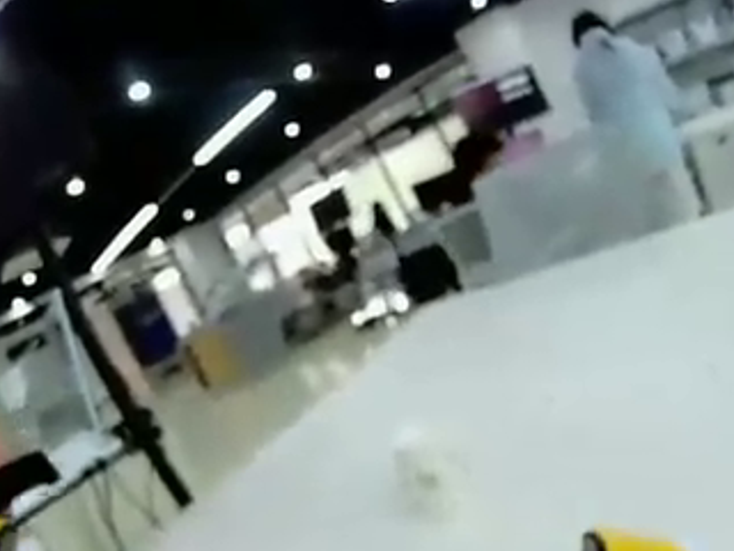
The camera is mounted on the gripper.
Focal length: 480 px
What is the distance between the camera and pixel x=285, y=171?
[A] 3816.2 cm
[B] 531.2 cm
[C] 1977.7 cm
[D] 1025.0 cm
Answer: B
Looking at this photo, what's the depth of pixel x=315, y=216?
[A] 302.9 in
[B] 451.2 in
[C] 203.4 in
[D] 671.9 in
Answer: C
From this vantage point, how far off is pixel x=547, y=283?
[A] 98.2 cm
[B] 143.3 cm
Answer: A
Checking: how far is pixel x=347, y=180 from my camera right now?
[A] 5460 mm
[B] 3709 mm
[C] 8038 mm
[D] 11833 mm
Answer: A
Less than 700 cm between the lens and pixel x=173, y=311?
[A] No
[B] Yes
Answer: B
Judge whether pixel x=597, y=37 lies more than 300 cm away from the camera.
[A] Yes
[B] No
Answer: B
